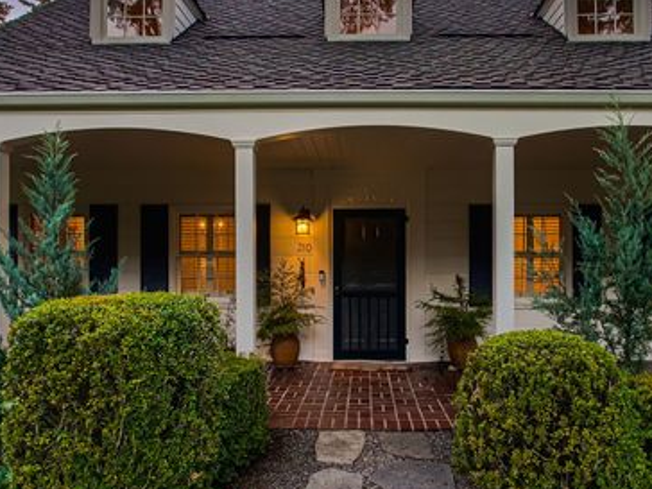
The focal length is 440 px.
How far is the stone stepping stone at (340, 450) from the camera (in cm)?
326.2
